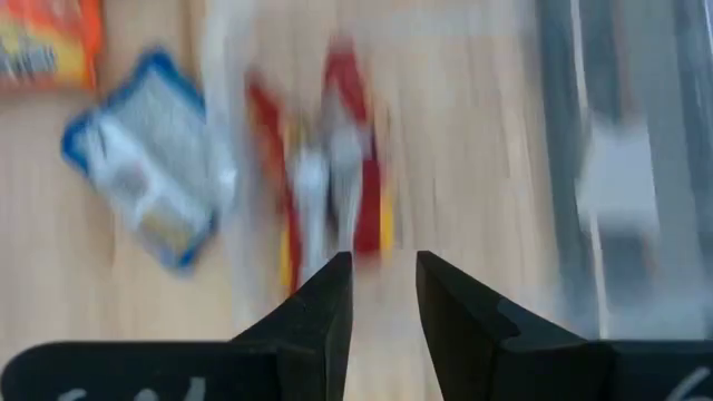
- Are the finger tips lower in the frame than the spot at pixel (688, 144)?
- Yes.
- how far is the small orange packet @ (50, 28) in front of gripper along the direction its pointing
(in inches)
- 8.3 inches.
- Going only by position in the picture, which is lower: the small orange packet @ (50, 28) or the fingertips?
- The fingertips.
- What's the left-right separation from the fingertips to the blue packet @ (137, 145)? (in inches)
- Left 7.3 inches.
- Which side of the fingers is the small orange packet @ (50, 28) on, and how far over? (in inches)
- Left 9.7 inches.
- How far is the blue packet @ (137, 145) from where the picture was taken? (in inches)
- 11.5 inches.
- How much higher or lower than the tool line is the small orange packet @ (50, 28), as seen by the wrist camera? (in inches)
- Up 3.3 inches.
